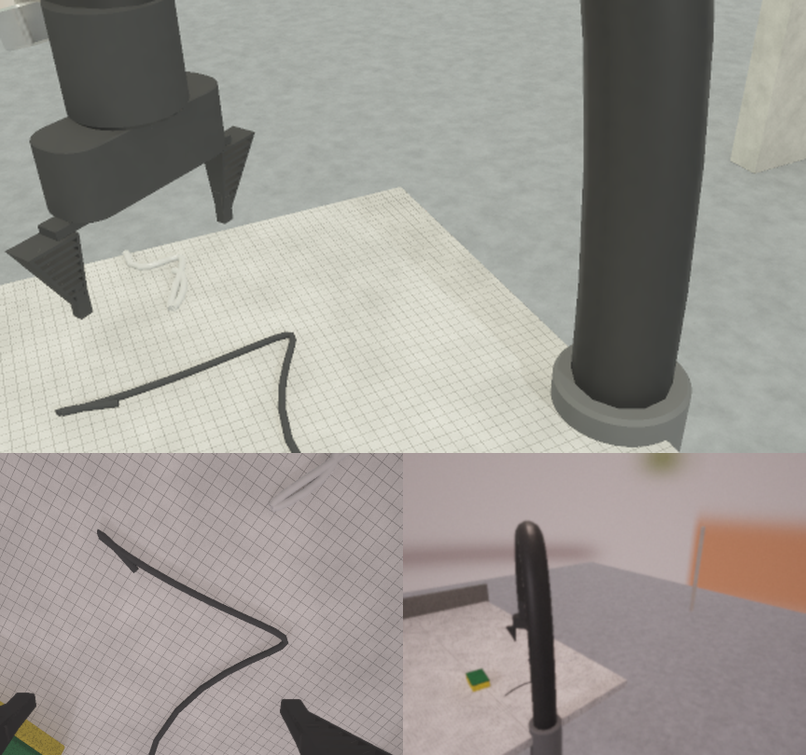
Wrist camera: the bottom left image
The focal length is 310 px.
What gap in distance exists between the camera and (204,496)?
0.224 m

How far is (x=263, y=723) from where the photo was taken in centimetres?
27.3

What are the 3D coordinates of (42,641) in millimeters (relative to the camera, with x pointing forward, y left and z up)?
(241, 131, -31)

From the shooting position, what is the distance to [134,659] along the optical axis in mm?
250

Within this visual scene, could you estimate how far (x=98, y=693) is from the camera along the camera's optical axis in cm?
25.6

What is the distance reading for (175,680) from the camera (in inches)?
10.13

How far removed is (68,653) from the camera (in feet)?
0.803

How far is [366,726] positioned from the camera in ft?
0.920

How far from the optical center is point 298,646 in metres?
0.258

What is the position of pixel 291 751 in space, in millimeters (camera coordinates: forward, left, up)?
(282, -80, -133)

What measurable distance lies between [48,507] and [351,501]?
0.217 meters

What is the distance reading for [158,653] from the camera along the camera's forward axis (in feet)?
0.822

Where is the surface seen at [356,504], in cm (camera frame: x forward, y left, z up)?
(23.4, -10.7, 7.0)
